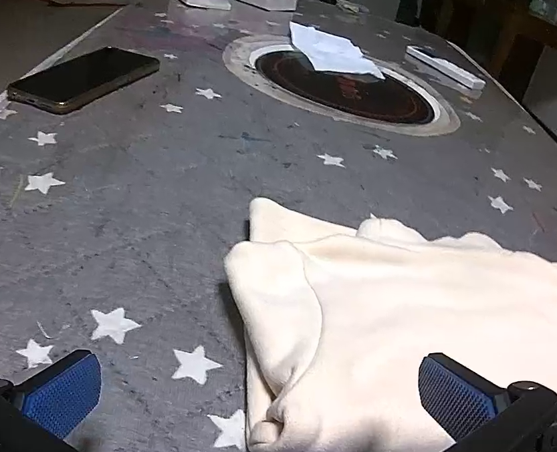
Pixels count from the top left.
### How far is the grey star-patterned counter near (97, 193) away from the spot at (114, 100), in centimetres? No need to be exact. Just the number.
15

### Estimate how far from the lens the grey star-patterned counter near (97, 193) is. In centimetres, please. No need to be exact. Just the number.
31

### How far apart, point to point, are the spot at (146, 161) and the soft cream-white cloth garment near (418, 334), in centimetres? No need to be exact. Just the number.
22

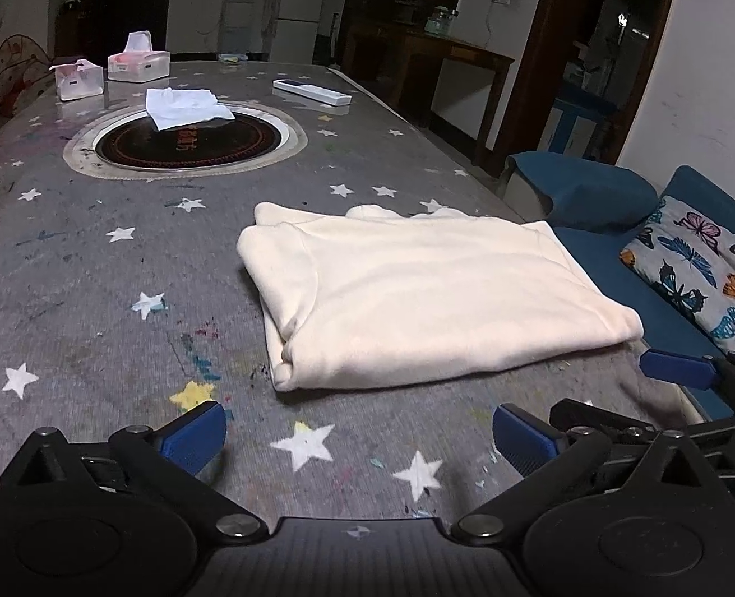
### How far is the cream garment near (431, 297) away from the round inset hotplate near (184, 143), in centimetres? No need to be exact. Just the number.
37

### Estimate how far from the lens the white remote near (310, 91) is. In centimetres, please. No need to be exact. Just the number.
65

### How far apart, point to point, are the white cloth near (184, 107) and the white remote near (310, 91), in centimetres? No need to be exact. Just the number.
23

